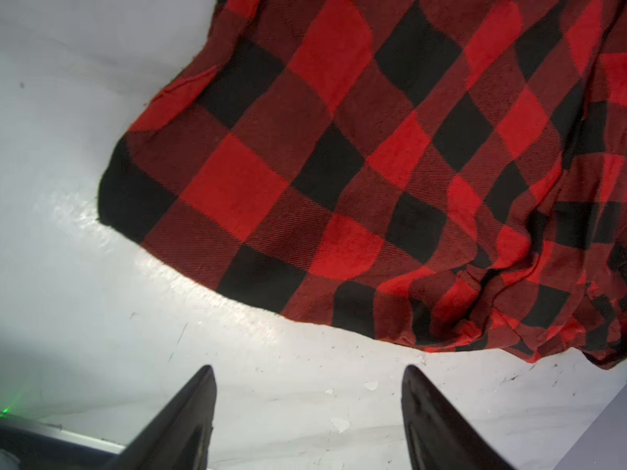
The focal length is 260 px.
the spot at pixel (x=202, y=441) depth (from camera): 8 cm
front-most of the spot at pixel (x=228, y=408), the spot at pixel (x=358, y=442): the spot at pixel (x=228, y=408)
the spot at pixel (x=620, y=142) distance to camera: 23 cm
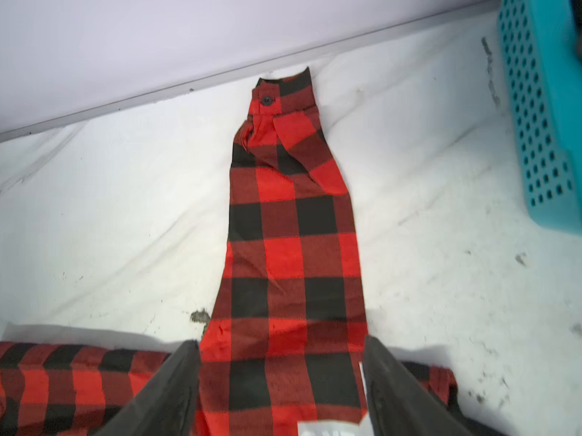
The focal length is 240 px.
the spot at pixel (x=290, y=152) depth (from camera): 27 cm
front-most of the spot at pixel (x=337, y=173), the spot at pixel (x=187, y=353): the spot at pixel (x=187, y=353)
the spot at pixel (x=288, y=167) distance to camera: 27 cm
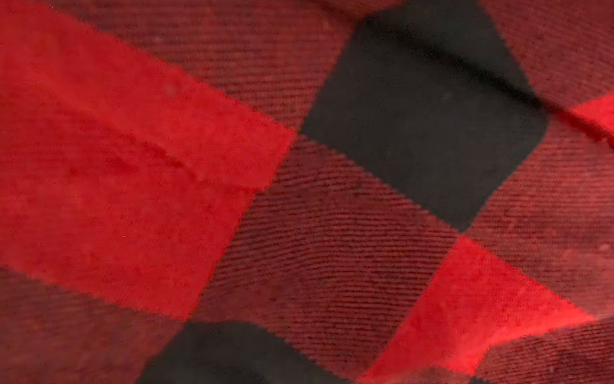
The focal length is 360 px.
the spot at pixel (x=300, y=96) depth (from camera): 7 cm
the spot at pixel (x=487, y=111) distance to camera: 7 cm
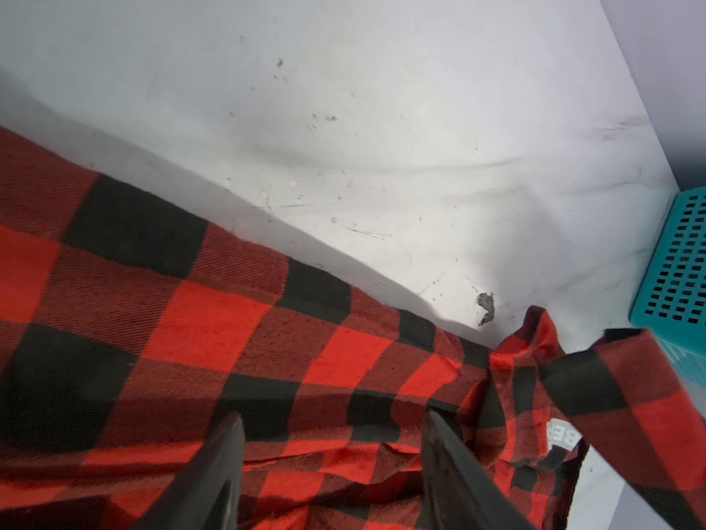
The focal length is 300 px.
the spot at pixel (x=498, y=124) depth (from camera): 23 cm
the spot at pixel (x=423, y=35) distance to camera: 18 cm
